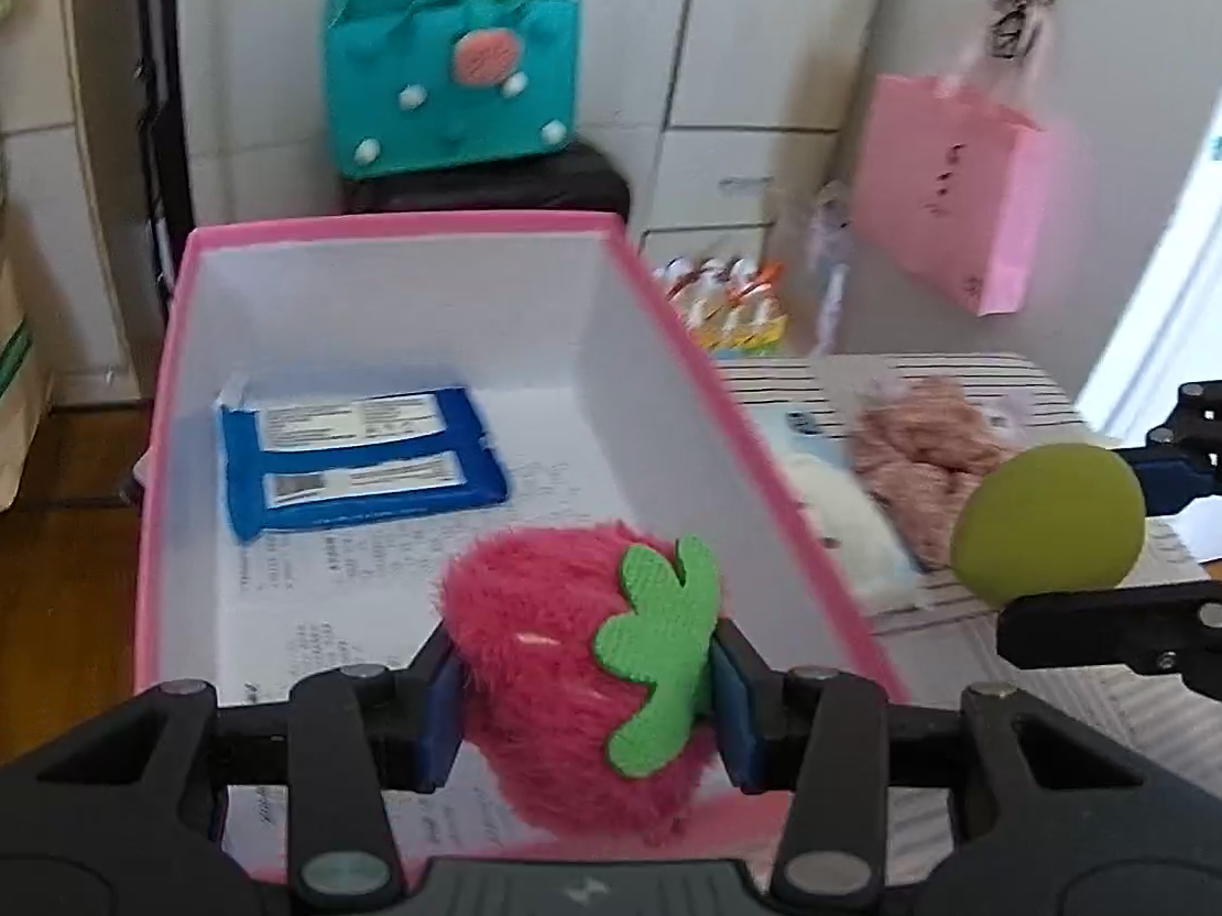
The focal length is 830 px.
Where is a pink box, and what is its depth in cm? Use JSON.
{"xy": [798, 526], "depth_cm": 26.1}
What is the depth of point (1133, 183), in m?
0.775
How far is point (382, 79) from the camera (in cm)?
81.5
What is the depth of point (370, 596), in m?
0.336
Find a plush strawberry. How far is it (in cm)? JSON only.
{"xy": [578, 680], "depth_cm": 12.4}
